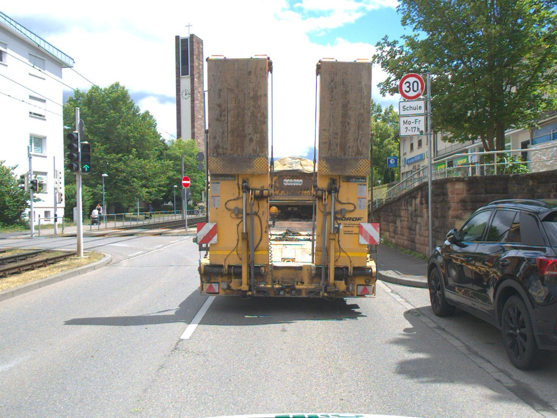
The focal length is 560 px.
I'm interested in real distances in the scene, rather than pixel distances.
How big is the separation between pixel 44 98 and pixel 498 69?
3712cm

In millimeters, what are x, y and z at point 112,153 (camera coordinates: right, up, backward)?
(-16907, 5361, -57689)

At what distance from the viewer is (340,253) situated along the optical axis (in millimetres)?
7821

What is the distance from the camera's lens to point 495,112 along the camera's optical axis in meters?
15.3

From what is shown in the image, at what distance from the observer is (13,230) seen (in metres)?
33.5

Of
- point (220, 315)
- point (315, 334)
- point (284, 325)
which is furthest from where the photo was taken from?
point (220, 315)

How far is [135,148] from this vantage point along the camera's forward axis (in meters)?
57.6

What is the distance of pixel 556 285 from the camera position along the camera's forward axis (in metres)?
4.82

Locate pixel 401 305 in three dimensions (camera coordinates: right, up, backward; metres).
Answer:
(1.82, -1.36, -8.30)

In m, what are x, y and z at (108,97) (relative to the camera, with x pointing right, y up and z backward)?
(-17.08, 10.65, -56.78)

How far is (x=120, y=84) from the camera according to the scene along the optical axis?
57.3 meters

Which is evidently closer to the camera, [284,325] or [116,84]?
[284,325]

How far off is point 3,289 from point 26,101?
34.1m

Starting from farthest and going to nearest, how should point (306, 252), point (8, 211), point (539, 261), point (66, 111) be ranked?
point (66, 111) > point (8, 211) > point (306, 252) > point (539, 261)

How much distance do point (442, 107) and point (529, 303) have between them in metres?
10.9

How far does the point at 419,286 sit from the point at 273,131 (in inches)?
180

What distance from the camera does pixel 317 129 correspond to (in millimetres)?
7621

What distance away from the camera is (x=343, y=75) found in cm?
760

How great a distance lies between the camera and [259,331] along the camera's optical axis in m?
7.50

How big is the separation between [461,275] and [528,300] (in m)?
1.78

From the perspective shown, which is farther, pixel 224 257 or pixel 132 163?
pixel 132 163

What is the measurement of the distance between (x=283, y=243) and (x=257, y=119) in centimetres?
267

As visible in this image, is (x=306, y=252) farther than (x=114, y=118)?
No
